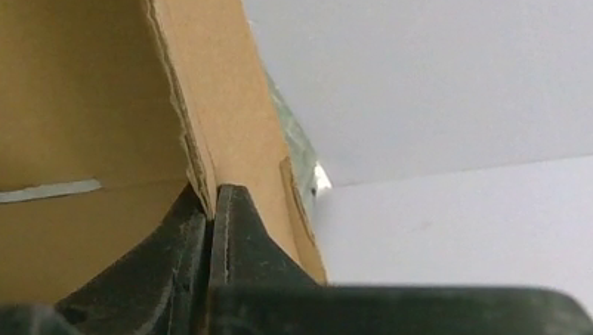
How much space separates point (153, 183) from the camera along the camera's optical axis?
192 mm

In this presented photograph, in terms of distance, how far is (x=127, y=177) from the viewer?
0.629 ft

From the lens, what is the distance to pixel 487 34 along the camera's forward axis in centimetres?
53.3

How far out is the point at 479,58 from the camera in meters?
0.554

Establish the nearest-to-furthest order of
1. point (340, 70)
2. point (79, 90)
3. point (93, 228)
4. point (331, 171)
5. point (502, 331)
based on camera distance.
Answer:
point (502, 331) < point (79, 90) < point (93, 228) < point (340, 70) < point (331, 171)

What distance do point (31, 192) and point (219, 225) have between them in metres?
0.112

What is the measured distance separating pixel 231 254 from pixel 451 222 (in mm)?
568

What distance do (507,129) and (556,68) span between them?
0.269ft

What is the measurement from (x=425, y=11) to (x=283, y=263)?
0.465m

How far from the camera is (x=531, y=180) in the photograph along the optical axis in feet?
2.076

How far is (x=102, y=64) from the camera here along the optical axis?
0.549ft

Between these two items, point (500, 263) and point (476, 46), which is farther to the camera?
point (500, 263)

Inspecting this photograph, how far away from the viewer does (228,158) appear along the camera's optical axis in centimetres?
13.6

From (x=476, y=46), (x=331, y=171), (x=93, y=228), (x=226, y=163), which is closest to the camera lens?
(x=226, y=163)

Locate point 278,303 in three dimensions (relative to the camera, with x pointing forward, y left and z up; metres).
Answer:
(0.034, 0.001, -0.007)

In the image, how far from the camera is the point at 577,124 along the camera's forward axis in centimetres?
59.5

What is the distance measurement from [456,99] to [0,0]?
1.612 ft

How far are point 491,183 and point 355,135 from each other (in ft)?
0.460

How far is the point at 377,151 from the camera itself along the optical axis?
671 mm

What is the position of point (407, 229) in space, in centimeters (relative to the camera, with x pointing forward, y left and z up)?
(65.4, -10.8, -6.0)

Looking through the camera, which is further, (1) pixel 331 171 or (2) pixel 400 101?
(1) pixel 331 171

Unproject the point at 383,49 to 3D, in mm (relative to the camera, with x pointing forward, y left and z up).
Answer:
(563, -75, 104)

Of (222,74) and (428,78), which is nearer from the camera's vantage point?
(222,74)
